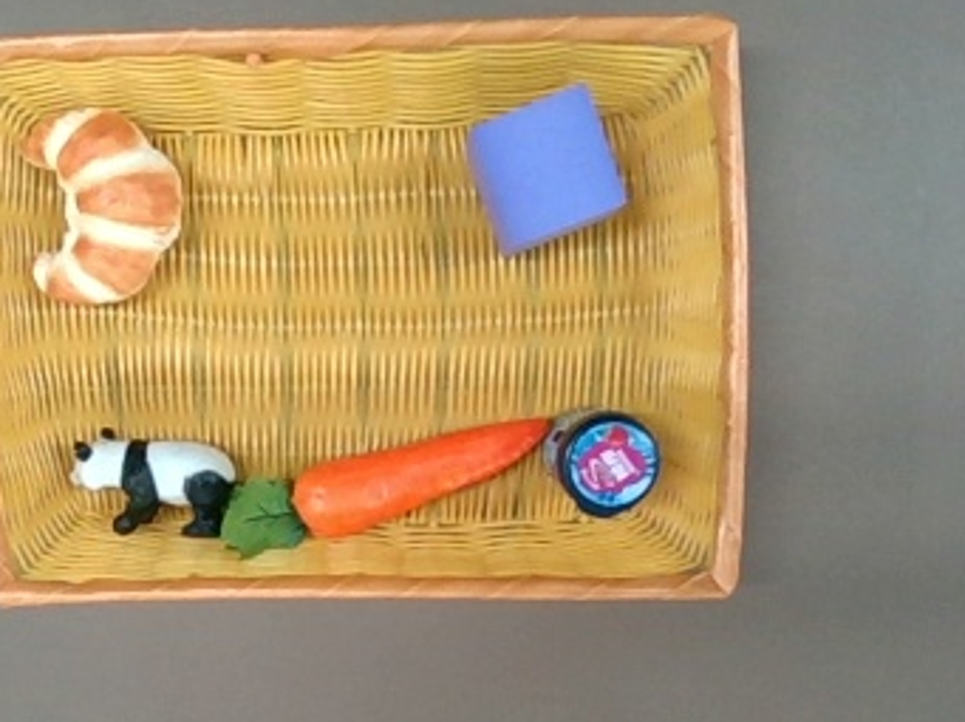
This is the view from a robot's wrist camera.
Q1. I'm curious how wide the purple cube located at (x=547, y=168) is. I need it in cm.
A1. Roughly 6.5 cm.

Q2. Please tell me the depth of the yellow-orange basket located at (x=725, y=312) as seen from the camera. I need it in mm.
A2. Roughly 540 mm.

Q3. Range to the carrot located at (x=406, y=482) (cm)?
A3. Roughly 59.4 cm.

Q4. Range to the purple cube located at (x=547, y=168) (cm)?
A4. Roughly 52.3 cm.

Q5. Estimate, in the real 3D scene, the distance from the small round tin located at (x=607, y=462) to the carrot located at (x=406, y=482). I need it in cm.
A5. Roughly 11.6 cm.

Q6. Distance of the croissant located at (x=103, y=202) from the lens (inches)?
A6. Roughly 21.9 in.

